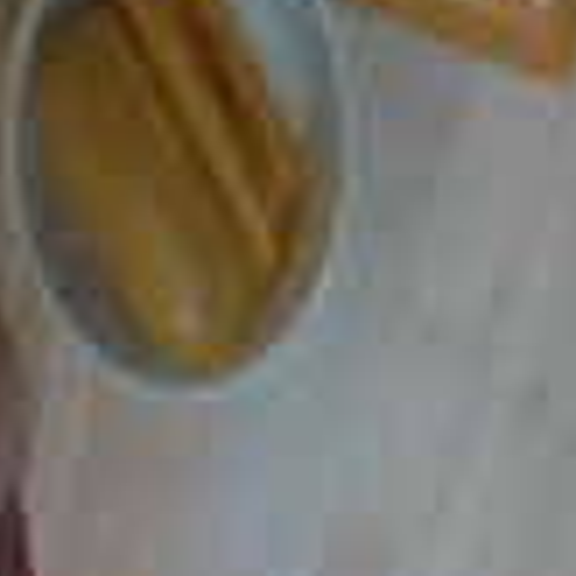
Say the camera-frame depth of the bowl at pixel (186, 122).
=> About 30.4 cm from the camera.
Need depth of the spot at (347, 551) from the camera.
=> Its depth is about 35.4 cm.
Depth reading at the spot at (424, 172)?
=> Roughly 33.5 cm from the viewpoint.
